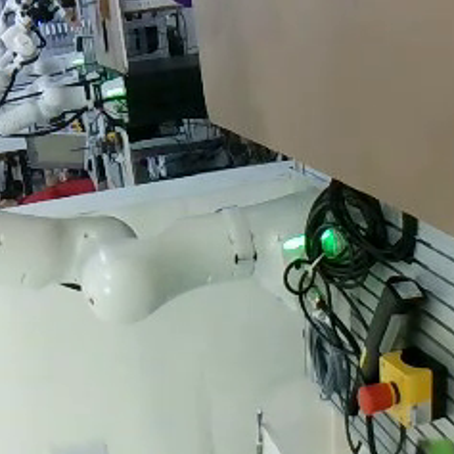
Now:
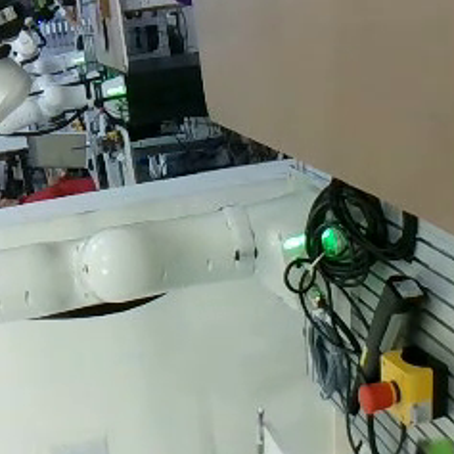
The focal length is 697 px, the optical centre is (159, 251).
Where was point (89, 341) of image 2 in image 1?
[88, 342]
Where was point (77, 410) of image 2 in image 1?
[76, 411]
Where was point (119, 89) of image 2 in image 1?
[119, 90]
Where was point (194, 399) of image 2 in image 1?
[193, 400]
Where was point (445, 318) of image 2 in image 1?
[444, 320]
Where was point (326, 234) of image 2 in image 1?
[326, 235]
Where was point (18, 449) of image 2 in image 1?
[17, 449]
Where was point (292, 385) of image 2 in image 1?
[291, 387]
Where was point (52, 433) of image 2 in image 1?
[52, 434]
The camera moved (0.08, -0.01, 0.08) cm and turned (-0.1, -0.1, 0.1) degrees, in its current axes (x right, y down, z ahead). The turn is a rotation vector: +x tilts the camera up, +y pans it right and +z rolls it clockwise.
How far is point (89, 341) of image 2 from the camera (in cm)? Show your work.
In image 1: (88, 342)
Lens distortion: small
Corrected for the turn = (88, 342) rotated by (0.1, 0.1, -0.1) degrees = (89, 341)
Parallax in x = 89 - 89 = 0 px, too small to triangulate
Estimated depth: about 151.3 cm
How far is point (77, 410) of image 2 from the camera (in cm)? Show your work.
In image 1: (76, 411)
Lens distortion: small
Corrected for the turn = (76, 411) rotated by (0.1, 0.1, -0.1) degrees = (78, 410)
Parallax in x = 78 - 77 = 1 px, too small to triangulate
Estimated depth: about 153.1 cm
